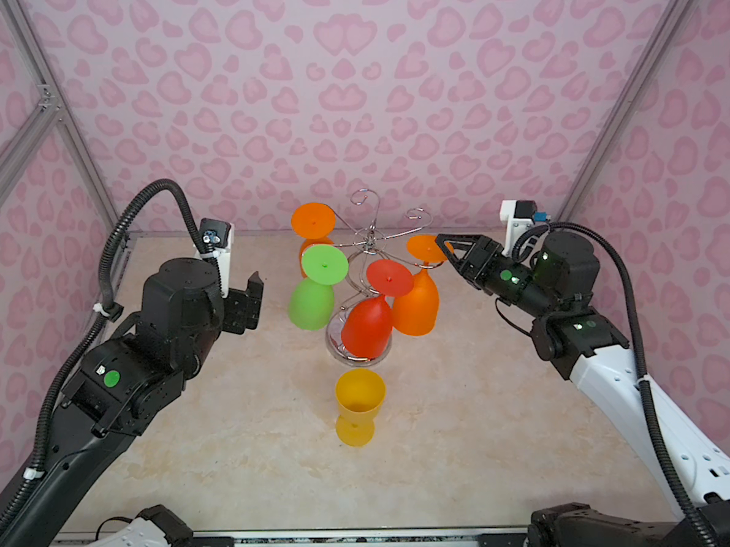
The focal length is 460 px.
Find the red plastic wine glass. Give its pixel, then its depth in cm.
(368, 323), 76.5 cm
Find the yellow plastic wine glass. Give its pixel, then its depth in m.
(361, 392), 0.820 m
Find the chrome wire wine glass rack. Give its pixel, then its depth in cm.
(369, 247), 77.4 cm
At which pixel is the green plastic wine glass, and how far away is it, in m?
(311, 300), 0.794 m
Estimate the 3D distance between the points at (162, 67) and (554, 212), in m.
1.02
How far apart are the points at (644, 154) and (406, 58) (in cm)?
53.5
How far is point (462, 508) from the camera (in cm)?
80.8
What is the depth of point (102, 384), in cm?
41.8
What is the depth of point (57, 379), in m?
0.44
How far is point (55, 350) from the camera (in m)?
0.99
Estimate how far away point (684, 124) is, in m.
0.85
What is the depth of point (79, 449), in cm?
39.8
